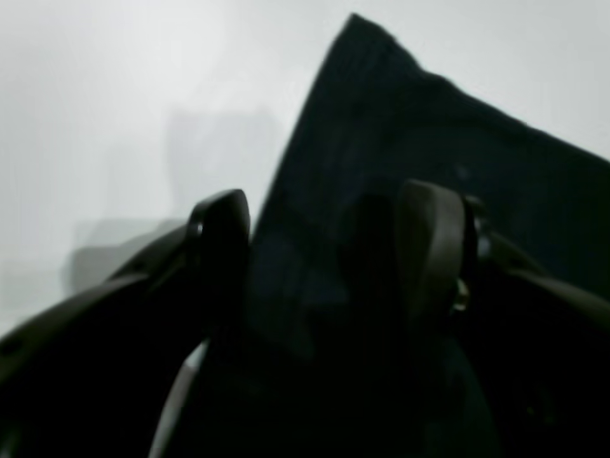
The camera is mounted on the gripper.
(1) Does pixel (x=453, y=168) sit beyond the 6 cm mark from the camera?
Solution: Yes
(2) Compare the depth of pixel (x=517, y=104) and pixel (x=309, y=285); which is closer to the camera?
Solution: Pixel (x=309, y=285)
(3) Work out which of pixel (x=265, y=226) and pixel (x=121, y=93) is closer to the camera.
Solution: Pixel (x=265, y=226)
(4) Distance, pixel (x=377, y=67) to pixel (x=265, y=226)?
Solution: 8.8 cm
